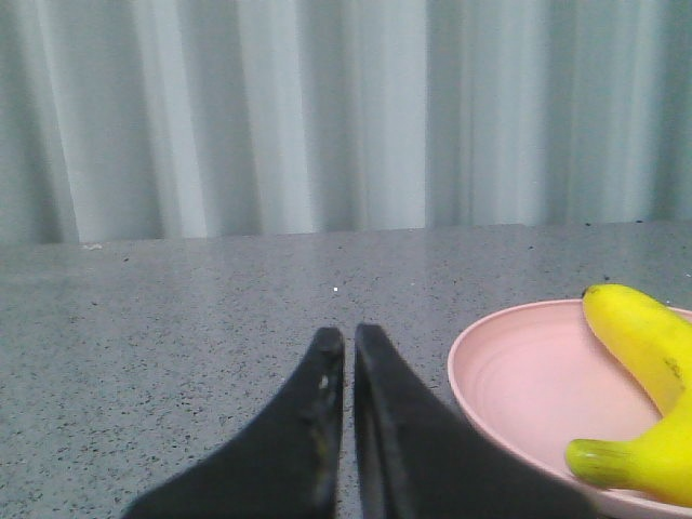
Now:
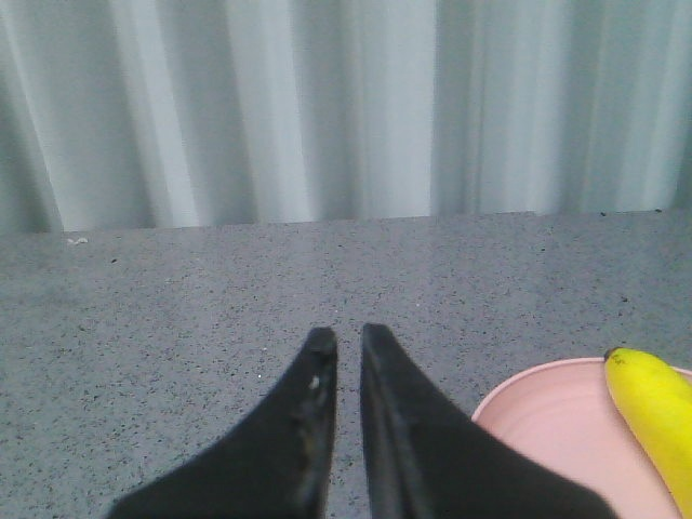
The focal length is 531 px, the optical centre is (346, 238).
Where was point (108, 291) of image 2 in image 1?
[119, 277]
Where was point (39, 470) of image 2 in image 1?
[49, 394]
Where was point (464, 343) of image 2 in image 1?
[455, 308]
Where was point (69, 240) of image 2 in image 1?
[84, 246]
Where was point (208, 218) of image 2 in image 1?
[215, 228]
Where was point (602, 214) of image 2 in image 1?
[587, 225]
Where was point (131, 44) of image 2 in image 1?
[154, 65]
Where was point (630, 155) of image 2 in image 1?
[610, 168]
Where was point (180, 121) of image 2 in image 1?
[194, 133]
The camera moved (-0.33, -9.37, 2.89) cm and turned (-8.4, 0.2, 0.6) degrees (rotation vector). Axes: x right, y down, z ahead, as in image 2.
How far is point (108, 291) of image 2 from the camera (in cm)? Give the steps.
In image 1: (119, 277)
Lens distortion: small
Corrected for the turn = (119, 277) rotated by (8.4, -0.2, -0.6) degrees = (117, 201)
Parallax in y = 201 - 291 = -90 px
Pixels from centre = 201 - 238 = -37 px
Depth = (focal length · move down - pixels from centre · move ahead) / parallax = (531 · (-9.37) - (-37) · 2.89) / (-90) = (-4975.47 - (-106.93)) / (-90) = -4868.54 / (-90) = 54.1 cm
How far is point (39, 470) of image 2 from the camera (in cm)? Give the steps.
In image 1: (49, 394)
Lens distortion: small
Corrected for the turn = (49, 394) rotated by (8.4, -0.2, -0.6) degrees = (57, 316)
Parallax in y = 316 - 470 = -154 px
Pixels from centre = 316 - 238 = 78 px
Depth = (focal length · move down - pixels from centre · move ahead) / parallax = (531 · (-9.37) - 78 · 2.89) / (-154) = (-4975.47 - 225.42) / (-154) = -5200.89 / (-154) = 33.8 cm
